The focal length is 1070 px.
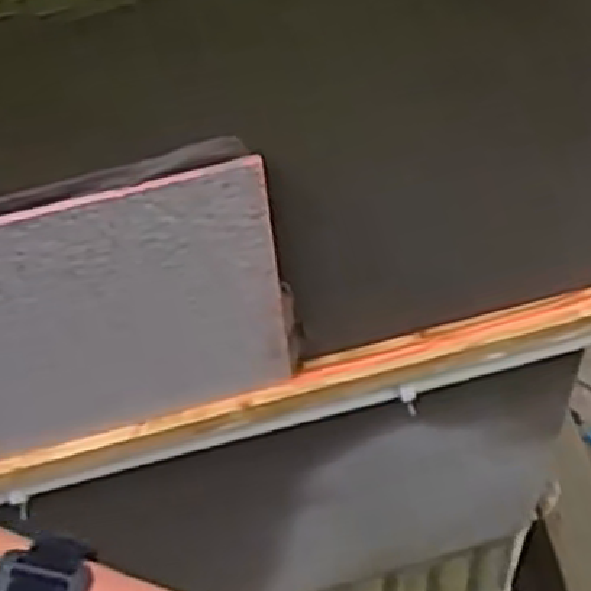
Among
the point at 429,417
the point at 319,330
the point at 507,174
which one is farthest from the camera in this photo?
the point at 429,417

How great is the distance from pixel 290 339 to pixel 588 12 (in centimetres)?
37.9

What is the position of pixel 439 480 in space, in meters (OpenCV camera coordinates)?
(0.173, 0.220, 1.297)

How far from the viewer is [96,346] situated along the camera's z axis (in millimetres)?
851

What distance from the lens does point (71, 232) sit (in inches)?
29.04

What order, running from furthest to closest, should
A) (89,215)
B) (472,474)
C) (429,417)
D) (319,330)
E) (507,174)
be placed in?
1. (472,474)
2. (429,417)
3. (319,330)
4. (507,174)
5. (89,215)

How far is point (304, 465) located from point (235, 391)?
0.521ft

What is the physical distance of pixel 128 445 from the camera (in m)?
0.965

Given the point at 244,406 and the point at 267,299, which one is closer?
the point at 267,299

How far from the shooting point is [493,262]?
916 mm

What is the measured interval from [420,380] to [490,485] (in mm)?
381

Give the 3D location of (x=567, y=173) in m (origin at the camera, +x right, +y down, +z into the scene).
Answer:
(0.217, -0.098, 0.841)

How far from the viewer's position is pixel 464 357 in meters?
0.993

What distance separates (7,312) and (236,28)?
28.3 centimetres

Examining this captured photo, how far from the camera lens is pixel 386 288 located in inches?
36.35

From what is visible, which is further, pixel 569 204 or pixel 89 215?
pixel 569 204

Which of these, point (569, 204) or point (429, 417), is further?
point (429, 417)

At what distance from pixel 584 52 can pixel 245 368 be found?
1.274 ft

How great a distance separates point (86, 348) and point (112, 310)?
0.153 feet

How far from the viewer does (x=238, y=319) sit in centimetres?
86.9

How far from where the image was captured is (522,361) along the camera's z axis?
1044mm

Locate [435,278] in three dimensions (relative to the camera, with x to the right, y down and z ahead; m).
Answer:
(0.121, -0.015, 0.924)

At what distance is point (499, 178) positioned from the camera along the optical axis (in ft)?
2.745
